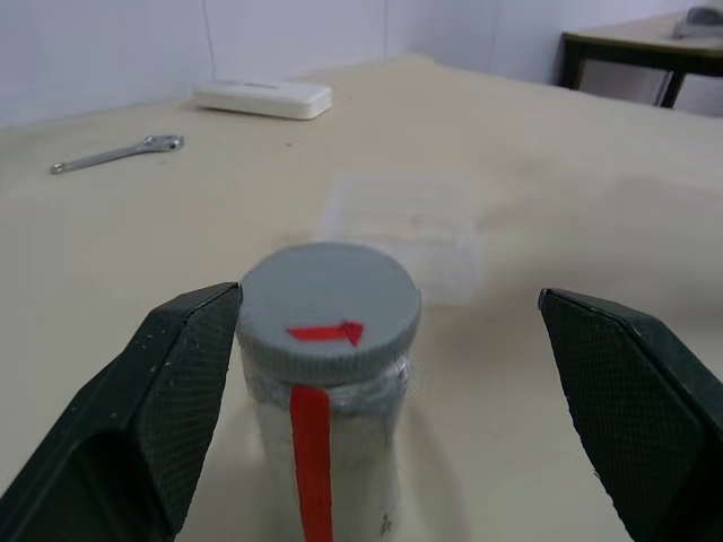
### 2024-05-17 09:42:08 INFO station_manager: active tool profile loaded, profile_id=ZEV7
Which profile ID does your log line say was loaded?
ZEV7

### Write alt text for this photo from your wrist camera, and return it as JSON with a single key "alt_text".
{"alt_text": "A lidded jar with red markings stands on a table between two dark gripper fingers, with a wrench and a white box behind it."}

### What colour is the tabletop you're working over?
Cream or pale beige

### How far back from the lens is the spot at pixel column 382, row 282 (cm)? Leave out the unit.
11.1

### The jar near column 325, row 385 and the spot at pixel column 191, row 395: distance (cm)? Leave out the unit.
2.9

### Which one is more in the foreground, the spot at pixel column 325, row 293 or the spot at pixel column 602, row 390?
spot at pixel column 602, row 390

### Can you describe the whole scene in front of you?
My two dark gripper fingers are open over a pale table, with a clear jar with a grey lid near the left one. Further back are a metal wrench, a white box-like object and a clear, shallow plastic item. Behind the table is a pale wall, and part of another table shows at the top right.

